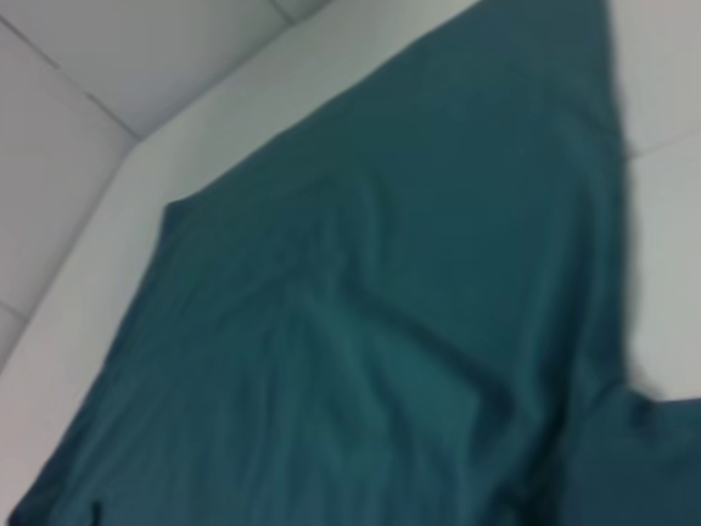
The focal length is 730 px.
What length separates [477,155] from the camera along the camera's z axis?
0.479m

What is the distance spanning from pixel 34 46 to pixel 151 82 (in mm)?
180

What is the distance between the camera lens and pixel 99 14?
3.519 ft

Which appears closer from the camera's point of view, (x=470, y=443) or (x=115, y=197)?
(x=470, y=443)

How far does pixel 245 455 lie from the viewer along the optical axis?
44.6cm

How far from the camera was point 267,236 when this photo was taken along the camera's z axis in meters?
0.633

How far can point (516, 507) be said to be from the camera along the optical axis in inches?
11.22

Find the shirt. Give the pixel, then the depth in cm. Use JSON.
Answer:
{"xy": [391, 341], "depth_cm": 41.6}

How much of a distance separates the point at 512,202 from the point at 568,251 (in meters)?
0.066

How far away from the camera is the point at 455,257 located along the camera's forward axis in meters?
0.426

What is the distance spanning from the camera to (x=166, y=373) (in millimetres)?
601

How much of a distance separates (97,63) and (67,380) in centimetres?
57.5

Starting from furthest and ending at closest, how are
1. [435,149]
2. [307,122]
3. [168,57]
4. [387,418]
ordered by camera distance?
1. [168,57]
2. [307,122]
3. [435,149]
4. [387,418]

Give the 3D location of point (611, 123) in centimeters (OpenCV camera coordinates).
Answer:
(14.3, -7.6, 40.5)

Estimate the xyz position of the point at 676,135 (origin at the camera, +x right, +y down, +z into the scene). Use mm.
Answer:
(161, -63, 366)

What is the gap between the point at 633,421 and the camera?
279 mm

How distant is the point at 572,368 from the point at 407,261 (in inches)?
6.40
